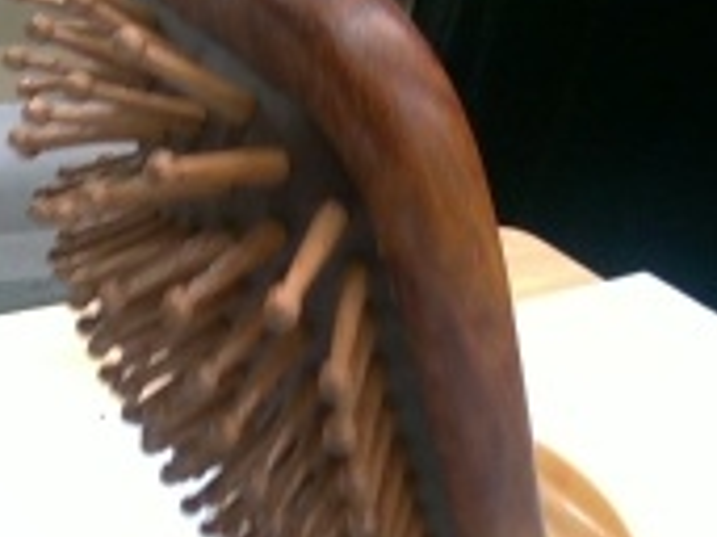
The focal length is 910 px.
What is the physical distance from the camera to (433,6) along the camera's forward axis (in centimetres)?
139.7

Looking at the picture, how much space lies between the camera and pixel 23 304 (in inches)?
61.05

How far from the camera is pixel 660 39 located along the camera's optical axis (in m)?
1.285

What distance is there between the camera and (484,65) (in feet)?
4.400

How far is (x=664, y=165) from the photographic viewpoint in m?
1.313

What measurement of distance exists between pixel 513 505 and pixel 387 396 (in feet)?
0.112

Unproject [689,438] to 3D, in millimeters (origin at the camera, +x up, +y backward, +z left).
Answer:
(-80, -441, -154)

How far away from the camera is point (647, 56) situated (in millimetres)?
1305

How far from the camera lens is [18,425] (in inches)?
12.60

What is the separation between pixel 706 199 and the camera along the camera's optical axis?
127.7cm

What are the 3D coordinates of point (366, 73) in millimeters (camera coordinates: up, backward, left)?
(20, -97, -1)

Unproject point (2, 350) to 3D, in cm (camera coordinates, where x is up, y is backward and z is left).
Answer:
(-3.5, -37.7, 15.4)

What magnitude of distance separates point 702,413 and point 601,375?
2.00 inches

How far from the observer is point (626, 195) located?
1363mm

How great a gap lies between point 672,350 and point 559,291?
71 millimetres
